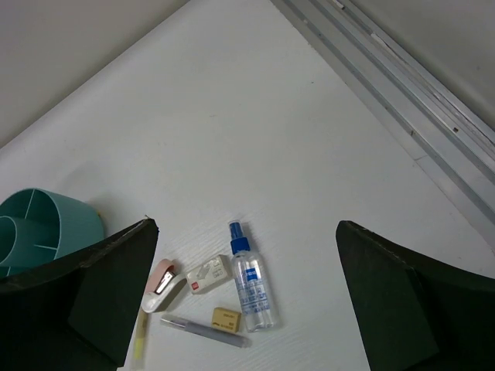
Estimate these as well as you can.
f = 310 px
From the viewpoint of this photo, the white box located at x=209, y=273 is 38.2 centimetres away.
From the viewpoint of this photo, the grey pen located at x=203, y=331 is 37.1 centimetres away.
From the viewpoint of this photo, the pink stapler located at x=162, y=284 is 39.2 centimetres away.
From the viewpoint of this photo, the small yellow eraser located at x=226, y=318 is 36.3 centimetres away.
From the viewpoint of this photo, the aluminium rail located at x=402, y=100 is 39.8 centimetres away.
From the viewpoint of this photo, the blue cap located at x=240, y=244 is 37.2 centimetres away.
